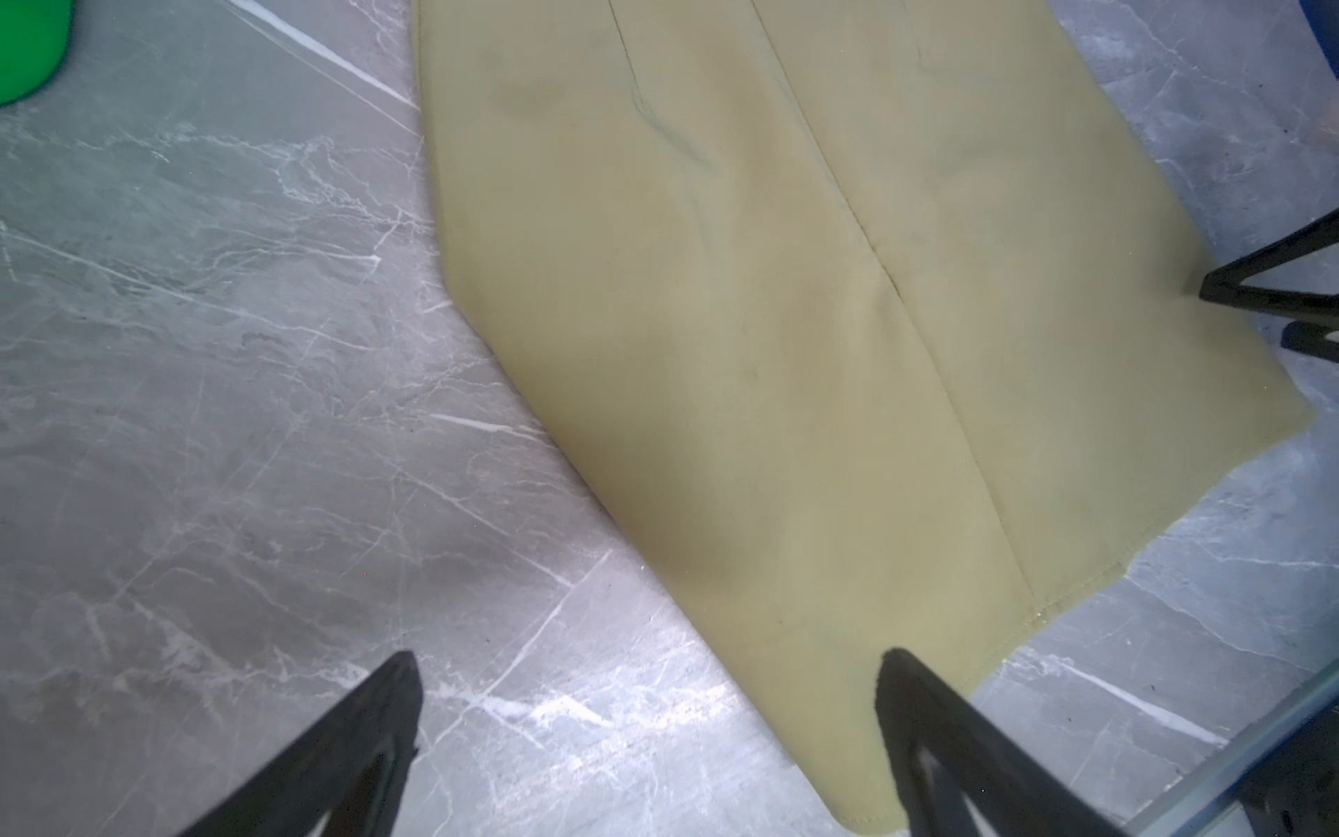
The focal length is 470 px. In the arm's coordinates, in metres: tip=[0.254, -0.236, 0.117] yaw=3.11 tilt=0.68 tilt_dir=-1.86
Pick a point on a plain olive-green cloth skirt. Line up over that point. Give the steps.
Plain olive-green cloth skirt: at (761, 291)
Where the gripper would land: (597, 590)
Offset right in the picture ≈ 0.068 m
Offset up in the picture ≈ 0.120 m
Picture right, in the arm's axes = (cos(yaw), sin(yaw)) = (cos(3.11), sin(3.11)) = (-1.000, 0.032)
Picture up, in the arm's axes = (-sin(yaw), cos(yaw)) = (-0.032, -1.000)
Move = offset right × picture right + offset up × picture up = 0.068 × (-1.000, 0.032) + 0.120 × (-0.032, -1.000) = (-0.072, -0.118) m
Target = tip + move = (0.254, -0.236) + (-0.072, -0.118) = (0.182, -0.354) m
Distance to move = √((-0.072)² + (-0.118)²) = 0.138 m
Already lined up (within 0.02 m)? 0.138 ≥ 0.02, so no
